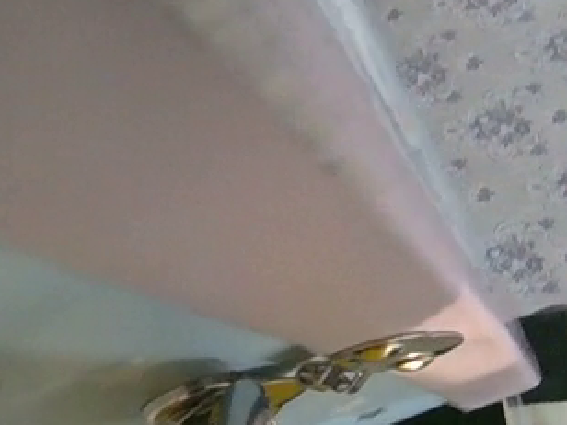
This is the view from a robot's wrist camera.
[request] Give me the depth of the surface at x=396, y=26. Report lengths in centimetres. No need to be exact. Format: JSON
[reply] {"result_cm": 68}
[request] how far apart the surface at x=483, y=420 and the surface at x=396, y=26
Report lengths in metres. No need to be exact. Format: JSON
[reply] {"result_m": 0.55}
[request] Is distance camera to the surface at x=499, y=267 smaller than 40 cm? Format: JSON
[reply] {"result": false}
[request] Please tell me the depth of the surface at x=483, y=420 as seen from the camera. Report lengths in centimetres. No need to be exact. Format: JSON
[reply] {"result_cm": 18}
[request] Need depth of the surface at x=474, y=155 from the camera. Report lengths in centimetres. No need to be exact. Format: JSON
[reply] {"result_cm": 64}
